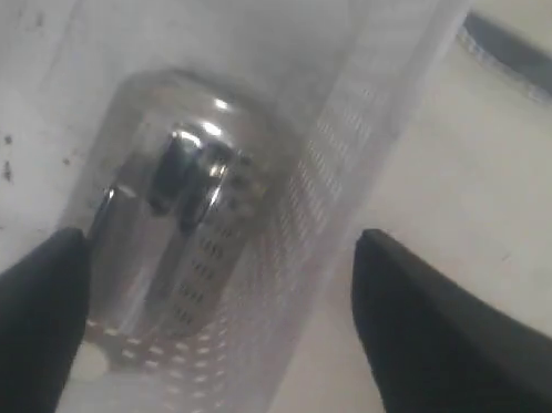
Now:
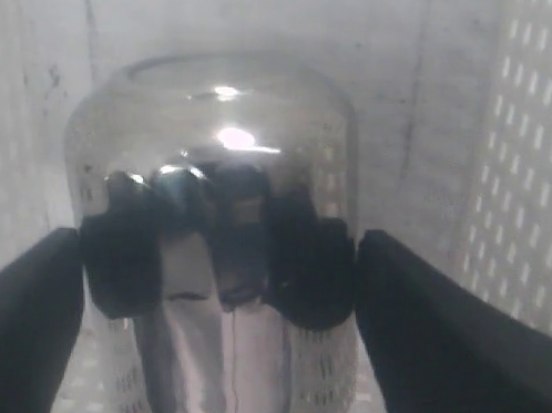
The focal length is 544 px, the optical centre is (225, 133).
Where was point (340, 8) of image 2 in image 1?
[275, 74]
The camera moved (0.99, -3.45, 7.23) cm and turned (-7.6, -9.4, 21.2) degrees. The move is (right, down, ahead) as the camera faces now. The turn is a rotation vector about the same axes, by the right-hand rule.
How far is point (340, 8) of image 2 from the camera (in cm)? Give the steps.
In image 1: (275, 74)
Lens distortion: small
With the camera's turn undone = (275, 74) rotated by (7.6, 9.4, -21.2) degrees = (328, -33)
Shift in y = -33 - 8 = -41 px
Pixels from centre = -33 - 133 = -166 px
Depth = (focal length * move down - pixels from centre * move ahead) / shift = (544 * (-3.45) - (-166) * 7.23) / (-41) = (-1876.8 - (-1200.18)) / (-41) = -676.62 / (-41) = 16.5 cm
